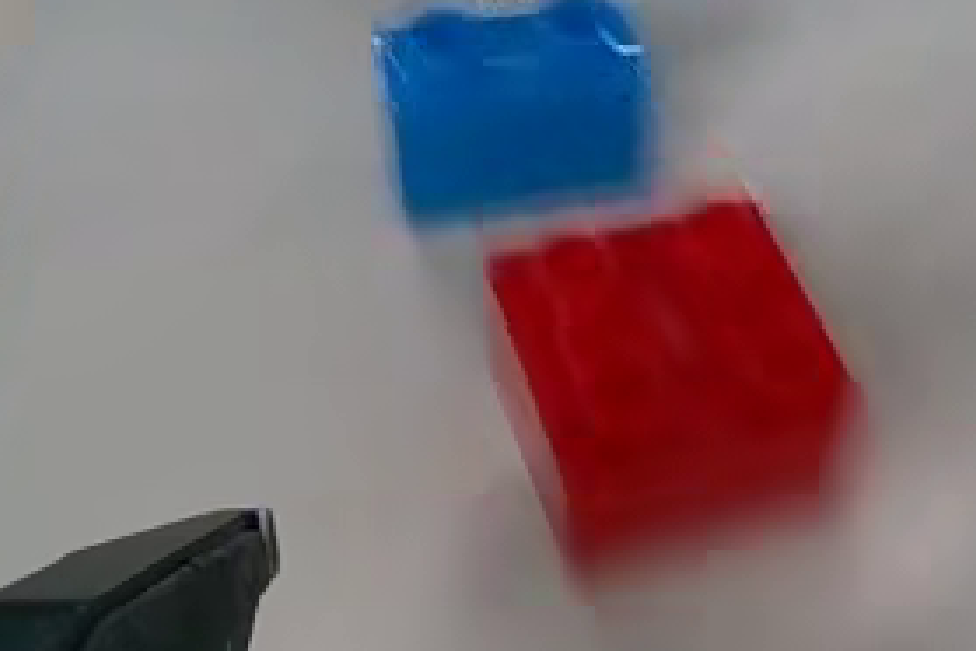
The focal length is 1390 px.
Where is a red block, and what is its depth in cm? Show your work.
Position in the image: (680, 393)
Endpoints: (516, 415), (823, 329)
Size in the image = sqrt((823 - 516)^2 + (415 - 329)^2) = 319 px
Actual size: about 3.4 cm
Distance from the camera = focal length * actual size / size in the image = 1390 * 3.4 / 319 = 14.8 cm
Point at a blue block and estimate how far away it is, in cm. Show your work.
Position in the image: (515, 106)
Endpoints: (393, 123), (649, 81)
Size in the image = sqrt((649 - 393)^2 + (123 - 81)^2) = 259 px
Actual size: about 3.1 cm
Distance from the camera = focal length * actual size / size in the image = 1390 * 3.1 / 259 = 16.6 cm
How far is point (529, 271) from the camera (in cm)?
15.3
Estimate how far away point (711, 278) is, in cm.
15.2
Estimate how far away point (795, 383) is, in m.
0.14
